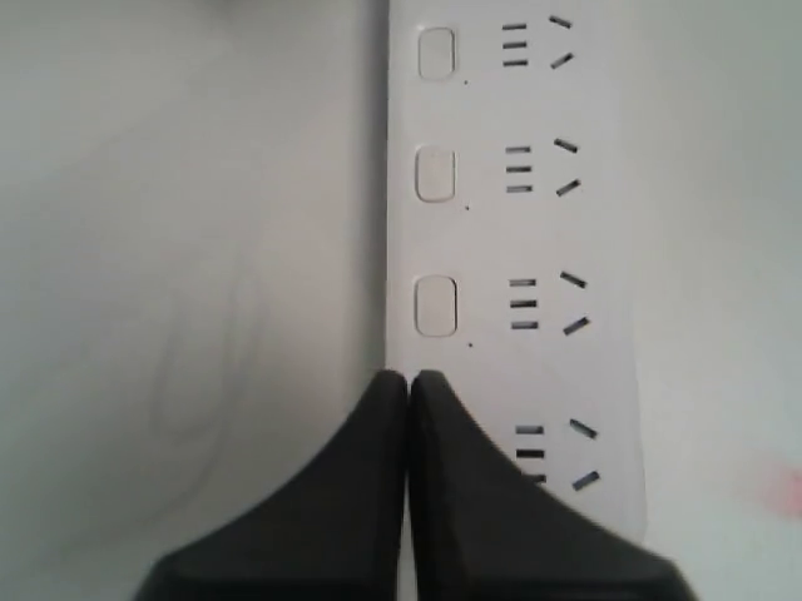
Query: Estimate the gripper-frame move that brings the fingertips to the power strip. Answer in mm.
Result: right 30, up 10, forward 60
